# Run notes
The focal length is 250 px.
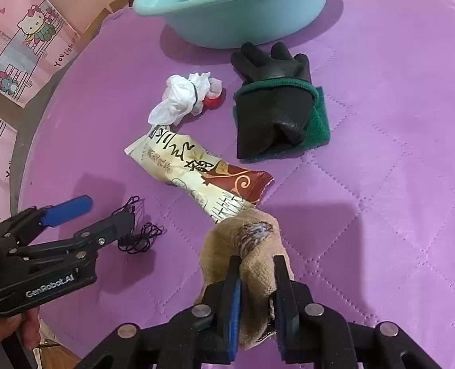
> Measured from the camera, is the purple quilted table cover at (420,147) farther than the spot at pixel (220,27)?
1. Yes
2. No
2.
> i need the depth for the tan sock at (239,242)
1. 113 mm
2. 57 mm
1.
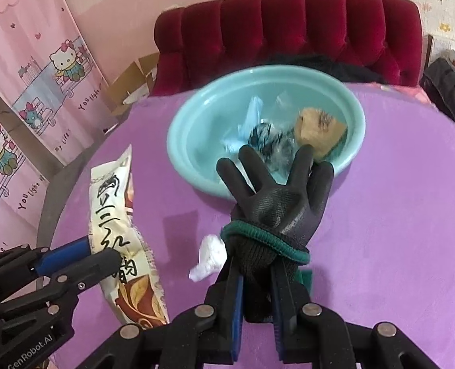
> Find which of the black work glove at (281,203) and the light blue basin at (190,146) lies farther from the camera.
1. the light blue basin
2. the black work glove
1.
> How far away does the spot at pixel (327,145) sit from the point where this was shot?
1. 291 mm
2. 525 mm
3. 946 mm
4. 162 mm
1.
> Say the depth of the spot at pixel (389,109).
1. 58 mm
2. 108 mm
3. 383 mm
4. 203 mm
3.
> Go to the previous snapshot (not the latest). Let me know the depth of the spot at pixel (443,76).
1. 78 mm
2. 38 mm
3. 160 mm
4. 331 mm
3.
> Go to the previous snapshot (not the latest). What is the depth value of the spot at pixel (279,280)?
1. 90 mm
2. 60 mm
1.
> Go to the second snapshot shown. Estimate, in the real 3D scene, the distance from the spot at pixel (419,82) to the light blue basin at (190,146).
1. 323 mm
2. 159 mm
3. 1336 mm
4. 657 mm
3.
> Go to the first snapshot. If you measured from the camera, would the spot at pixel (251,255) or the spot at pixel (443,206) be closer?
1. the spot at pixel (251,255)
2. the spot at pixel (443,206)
1.
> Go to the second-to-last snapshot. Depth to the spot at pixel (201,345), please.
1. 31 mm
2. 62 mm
2.
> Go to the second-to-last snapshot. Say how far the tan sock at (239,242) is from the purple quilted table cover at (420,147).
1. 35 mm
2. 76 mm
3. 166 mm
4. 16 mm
3.
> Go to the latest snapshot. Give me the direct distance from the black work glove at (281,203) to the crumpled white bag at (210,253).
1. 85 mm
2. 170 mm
2.
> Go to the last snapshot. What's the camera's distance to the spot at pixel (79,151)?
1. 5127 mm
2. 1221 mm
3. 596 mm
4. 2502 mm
2.
